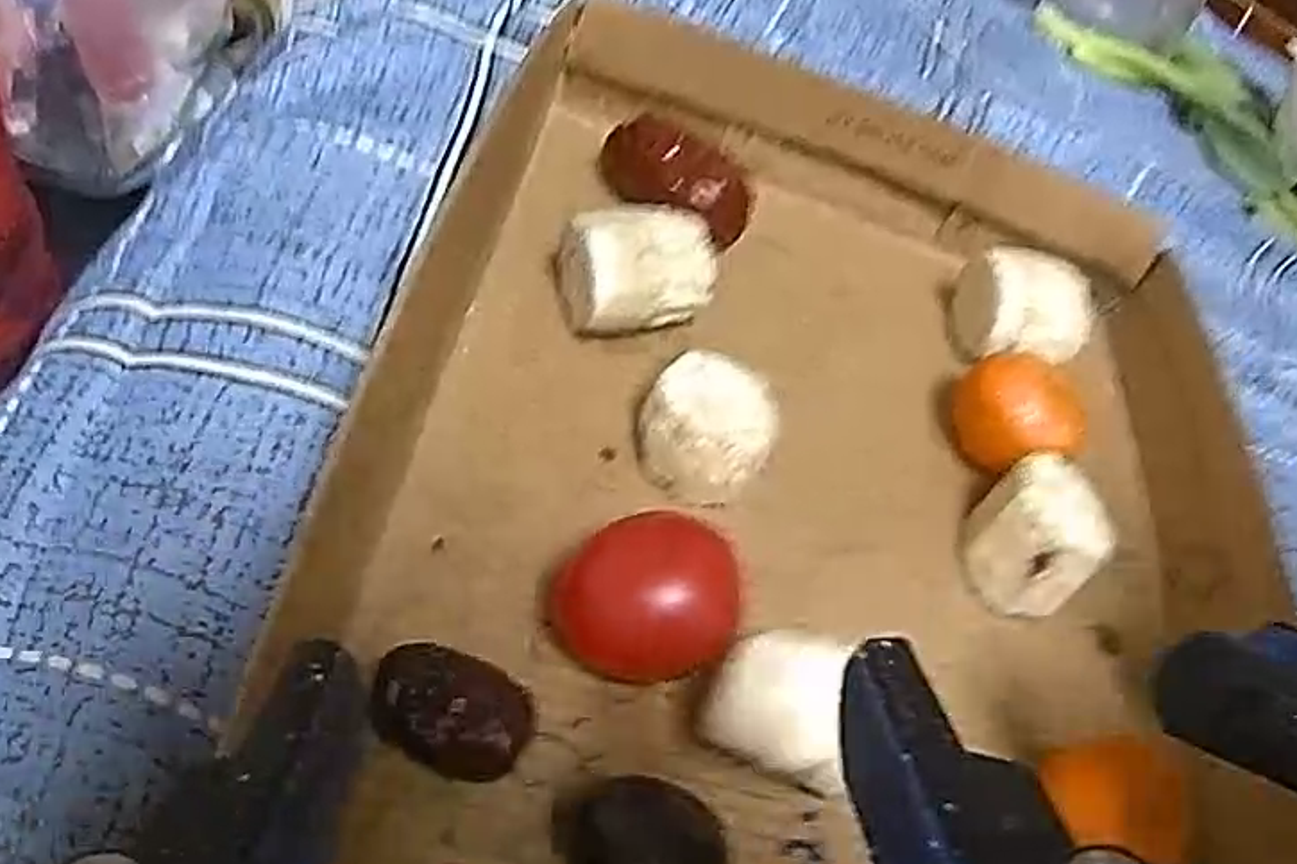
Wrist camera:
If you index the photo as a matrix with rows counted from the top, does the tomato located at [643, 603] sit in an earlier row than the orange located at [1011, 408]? No
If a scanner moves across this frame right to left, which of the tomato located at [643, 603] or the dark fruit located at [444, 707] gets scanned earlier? The tomato
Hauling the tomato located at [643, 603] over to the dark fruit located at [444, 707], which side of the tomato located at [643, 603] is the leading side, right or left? Left
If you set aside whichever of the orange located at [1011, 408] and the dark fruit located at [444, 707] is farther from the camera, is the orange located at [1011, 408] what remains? No
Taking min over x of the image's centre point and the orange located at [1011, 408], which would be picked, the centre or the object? The centre
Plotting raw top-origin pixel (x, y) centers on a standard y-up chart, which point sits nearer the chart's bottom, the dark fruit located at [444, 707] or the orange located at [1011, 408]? The orange
